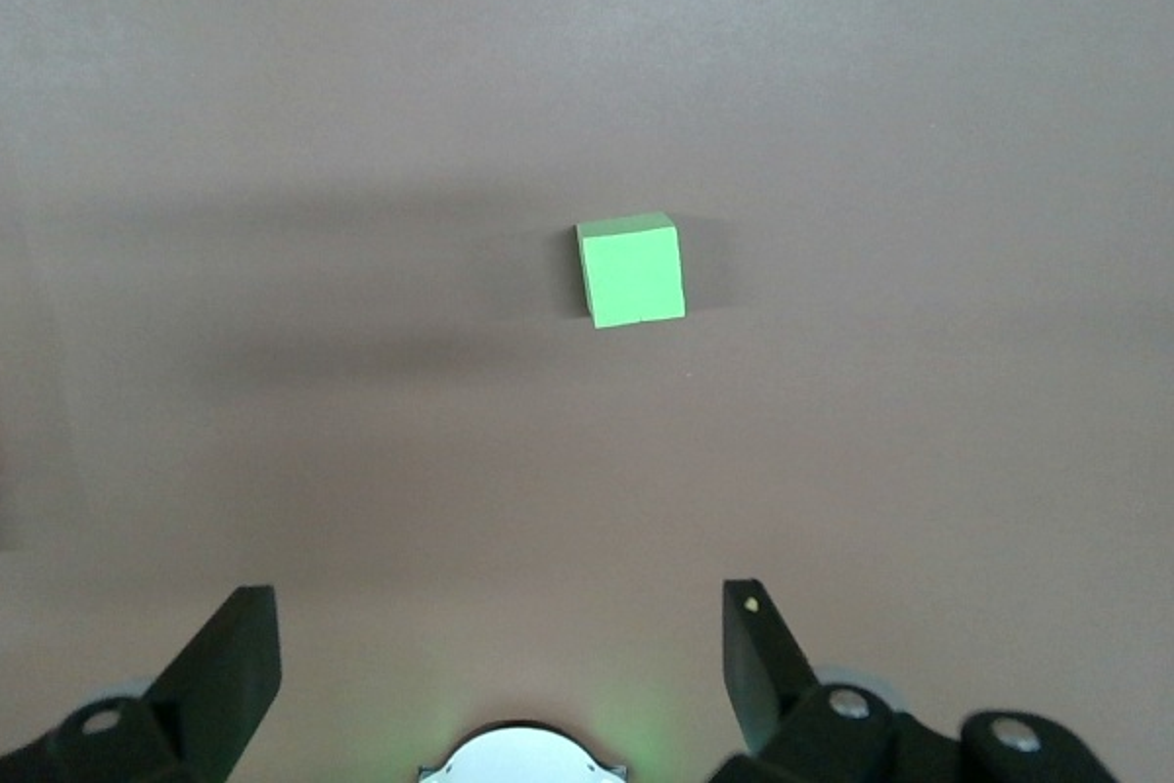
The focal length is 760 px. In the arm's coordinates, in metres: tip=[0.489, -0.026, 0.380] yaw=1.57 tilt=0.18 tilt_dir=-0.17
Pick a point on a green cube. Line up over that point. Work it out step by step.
Green cube: pixel (632, 269)
Where the gripper would land: (548, 243)
Offset right in the image: about 0.055 m
Offset up in the image: about -0.005 m
Image right, in the arm's axes = (cos(yaw), sin(yaw)) = (cos(1.57), sin(1.57)) = (0.001, 1.000)
Image up, in the arm's axes = (-sin(yaw), cos(yaw)) = (-1.000, 0.001)
Move = offset right * image right + offset up * image up = 0.055 * (0.001, 1.000) + (-0.005) * (-1.000, 0.001) = (0.005, 0.055) m
Target = tip + move = (0.489, -0.026) + (0.005, 0.055) = (0.494, 0.029) m
Distance to move = sqrt(0.005^2 + 0.055^2) = 0.055 m
Lined up already (within 0.02 m)? 0.055 >= 0.02, so no
